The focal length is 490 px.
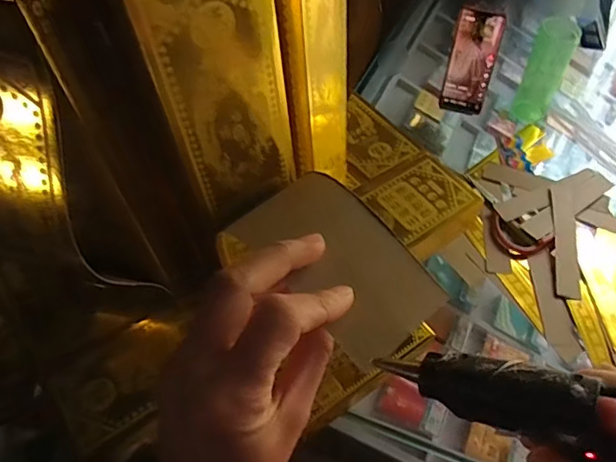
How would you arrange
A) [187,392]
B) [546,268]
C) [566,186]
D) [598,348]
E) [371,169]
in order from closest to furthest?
[187,392] < [371,169] < [598,348] < [546,268] < [566,186]

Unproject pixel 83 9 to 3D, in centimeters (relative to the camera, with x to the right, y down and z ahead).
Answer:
(-8.8, -8.7, 21.8)

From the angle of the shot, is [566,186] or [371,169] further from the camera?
[566,186]

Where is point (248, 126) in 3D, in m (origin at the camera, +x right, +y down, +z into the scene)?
(-0.029, -0.052, 0.261)

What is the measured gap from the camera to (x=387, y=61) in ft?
3.158

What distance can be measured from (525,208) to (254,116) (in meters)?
0.566

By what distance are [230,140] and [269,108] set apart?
0.027 metres

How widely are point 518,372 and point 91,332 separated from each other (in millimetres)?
257

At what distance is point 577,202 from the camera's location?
70.3cm

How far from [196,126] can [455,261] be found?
49.3 cm

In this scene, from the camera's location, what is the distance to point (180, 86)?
224 millimetres

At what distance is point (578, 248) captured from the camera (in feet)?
2.147

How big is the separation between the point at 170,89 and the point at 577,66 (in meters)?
1.170

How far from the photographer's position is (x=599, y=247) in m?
0.654

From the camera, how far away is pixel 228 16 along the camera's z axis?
8.60 inches

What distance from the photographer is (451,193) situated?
15.08 inches

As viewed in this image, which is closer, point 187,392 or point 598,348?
point 187,392

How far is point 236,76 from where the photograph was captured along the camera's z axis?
241 millimetres

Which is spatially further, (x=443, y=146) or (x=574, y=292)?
(x=443, y=146)

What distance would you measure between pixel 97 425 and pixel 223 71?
0.203 m

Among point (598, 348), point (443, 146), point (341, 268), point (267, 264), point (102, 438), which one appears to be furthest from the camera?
point (443, 146)

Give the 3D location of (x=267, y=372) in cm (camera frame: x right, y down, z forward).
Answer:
(-1.6, 5.6, 19.2)

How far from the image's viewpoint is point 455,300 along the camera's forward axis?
71.5 cm
